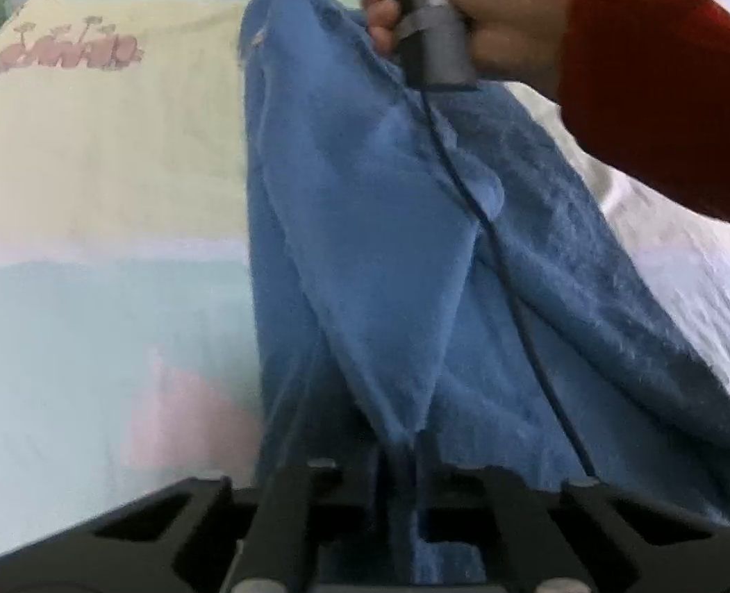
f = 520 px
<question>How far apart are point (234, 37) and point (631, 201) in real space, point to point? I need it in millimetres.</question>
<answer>363 mm or so.</answer>
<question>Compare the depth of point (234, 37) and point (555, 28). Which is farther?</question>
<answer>Point (234, 37) is the more distant one.</answer>
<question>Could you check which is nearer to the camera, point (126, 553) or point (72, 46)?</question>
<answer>Point (126, 553) is nearer the lens.</answer>
